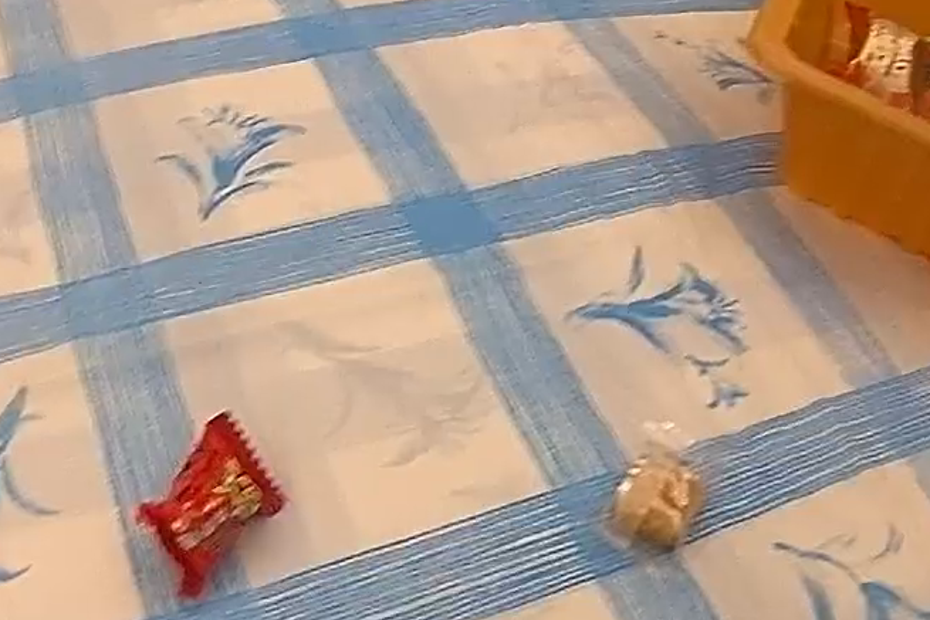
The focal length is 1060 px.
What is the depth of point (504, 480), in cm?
29.2
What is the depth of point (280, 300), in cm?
32.1
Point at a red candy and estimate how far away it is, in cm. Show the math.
Location: (223, 490)
Edge pixels: (163, 548), (255, 453)
Span in the image = √((255 - 163)² + (548 - 453)²) = 132 px
Actual span ≈ 3.4 cm
Depth = focal length · actual span / span in the image = 1060 · 3.4 / 132 = 27.3 cm
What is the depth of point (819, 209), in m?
0.37
